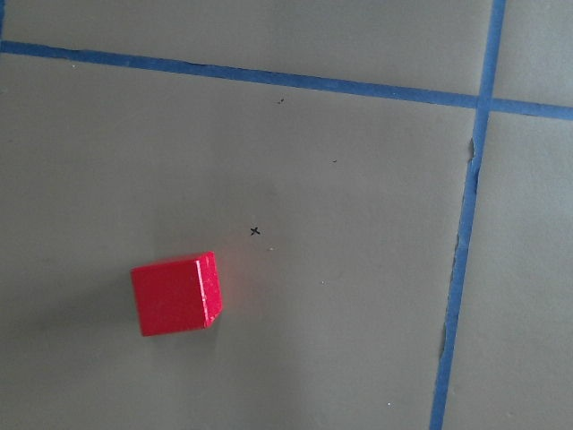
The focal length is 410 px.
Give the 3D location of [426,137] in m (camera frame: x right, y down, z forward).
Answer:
(0.109, -0.060, 0.326)

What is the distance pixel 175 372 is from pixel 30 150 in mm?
217

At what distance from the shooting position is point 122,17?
0.333 meters

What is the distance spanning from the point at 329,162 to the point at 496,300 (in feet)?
0.561

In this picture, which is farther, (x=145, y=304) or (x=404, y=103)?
(x=404, y=103)

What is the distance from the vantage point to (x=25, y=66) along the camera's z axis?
1.109 ft

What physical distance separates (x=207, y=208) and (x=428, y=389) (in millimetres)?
229

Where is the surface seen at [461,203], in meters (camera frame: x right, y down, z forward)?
(0.137, -0.008, 0.326)

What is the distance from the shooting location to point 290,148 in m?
0.330

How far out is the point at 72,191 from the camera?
0.339 metres

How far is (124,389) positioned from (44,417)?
74 mm

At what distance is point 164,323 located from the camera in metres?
0.288

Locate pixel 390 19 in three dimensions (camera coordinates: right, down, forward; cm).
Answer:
(8.1, -15.2, 32.4)

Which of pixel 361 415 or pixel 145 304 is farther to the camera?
pixel 361 415

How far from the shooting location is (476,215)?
326mm

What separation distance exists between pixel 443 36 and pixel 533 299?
21.9 cm

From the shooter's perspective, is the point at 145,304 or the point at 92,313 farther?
the point at 92,313

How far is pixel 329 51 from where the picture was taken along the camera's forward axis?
1.073 feet

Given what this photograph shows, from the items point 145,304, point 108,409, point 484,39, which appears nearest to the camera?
point 145,304

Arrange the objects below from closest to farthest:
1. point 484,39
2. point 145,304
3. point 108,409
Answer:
point 145,304 → point 484,39 → point 108,409

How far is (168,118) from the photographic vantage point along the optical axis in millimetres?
334

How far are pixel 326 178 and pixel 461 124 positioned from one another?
11.3cm

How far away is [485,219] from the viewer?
1.069 ft
